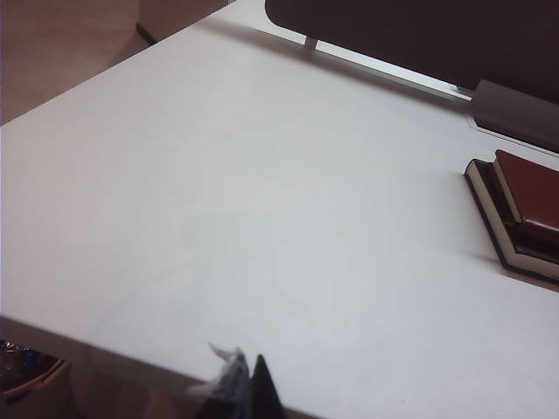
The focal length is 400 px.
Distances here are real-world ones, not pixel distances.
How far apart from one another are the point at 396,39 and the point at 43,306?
68.4 cm

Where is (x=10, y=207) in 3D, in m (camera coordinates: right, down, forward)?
(-0.189, -0.002, 0.271)

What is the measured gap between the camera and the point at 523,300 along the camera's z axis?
1.100ft

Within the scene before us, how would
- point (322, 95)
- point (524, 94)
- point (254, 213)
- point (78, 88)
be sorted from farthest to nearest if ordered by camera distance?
point (524, 94), point (322, 95), point (78, 88), point (254, 213)

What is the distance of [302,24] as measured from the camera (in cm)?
72.0

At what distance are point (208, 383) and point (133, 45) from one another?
3.201m

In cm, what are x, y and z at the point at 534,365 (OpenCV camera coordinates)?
(17.6, 11.0, 28.3)

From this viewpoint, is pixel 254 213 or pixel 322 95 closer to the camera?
pixel 254 213

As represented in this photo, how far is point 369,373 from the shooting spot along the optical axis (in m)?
0.243

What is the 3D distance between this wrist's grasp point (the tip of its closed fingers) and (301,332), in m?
0.164

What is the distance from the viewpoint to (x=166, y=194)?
1.062ft

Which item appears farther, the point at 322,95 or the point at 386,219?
the point at 322,95

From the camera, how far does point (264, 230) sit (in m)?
0.320

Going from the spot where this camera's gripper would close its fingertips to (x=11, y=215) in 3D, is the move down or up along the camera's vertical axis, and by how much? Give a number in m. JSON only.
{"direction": "up", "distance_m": 0.035}

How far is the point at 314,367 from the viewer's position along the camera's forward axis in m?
0.236

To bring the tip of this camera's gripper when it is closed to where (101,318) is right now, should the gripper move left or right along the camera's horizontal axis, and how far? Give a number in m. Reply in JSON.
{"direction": "left", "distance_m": 0.096}

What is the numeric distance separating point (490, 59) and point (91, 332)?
0.739 meters

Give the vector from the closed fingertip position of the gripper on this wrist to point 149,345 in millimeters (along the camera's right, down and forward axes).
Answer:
(-67, 37, 126)

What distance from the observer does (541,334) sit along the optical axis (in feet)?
1.013

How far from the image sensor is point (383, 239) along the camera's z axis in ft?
1.152

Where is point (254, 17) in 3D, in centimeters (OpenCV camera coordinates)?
(-6.9, -40.9, 84.0)

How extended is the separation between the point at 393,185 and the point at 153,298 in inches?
11.21

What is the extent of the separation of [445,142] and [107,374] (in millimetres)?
514

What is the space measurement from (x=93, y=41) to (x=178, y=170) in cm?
299.7

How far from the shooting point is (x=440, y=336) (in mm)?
280

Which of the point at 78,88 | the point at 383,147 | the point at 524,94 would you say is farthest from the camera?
the point at 524,94

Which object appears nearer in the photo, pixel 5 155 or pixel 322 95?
pixel 5 155
